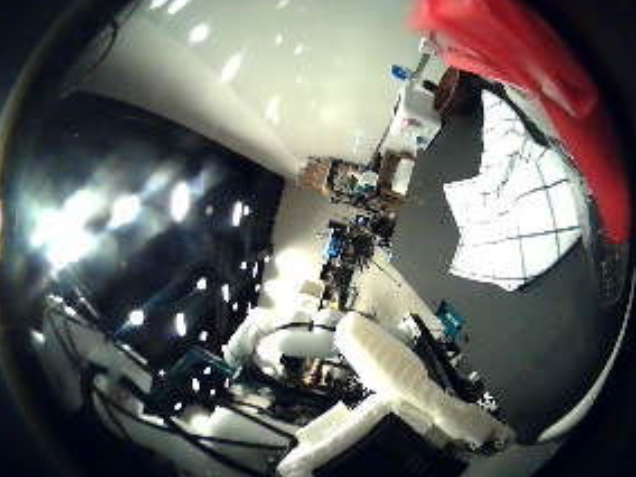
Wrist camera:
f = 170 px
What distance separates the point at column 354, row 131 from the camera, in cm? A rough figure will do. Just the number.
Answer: 139
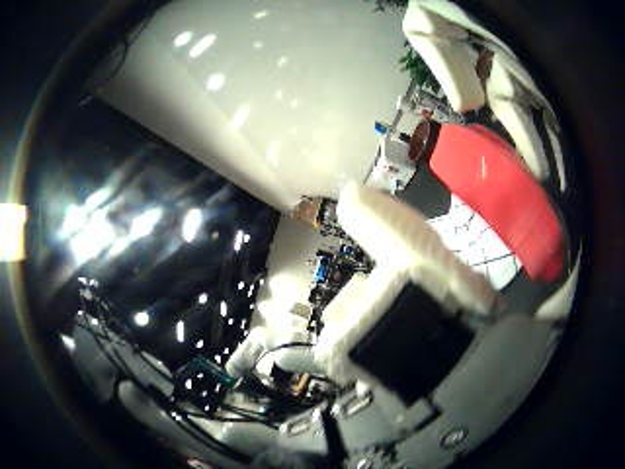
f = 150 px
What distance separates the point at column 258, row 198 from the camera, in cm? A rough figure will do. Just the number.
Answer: 509
